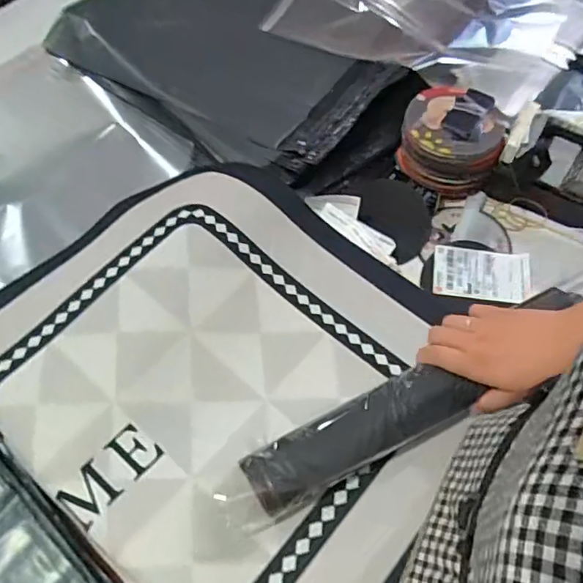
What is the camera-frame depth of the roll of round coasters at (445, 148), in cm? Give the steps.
Opposite edges: (400, 140), (506, 140)
Real size across the line of sight: about 16.0 cm
Apparent size = 506 - 400 = 106 px
Focal length: about 550 px
Depth = focal length * real size / apparent size = 550 * 16.0 / 106 = 83.0 cm
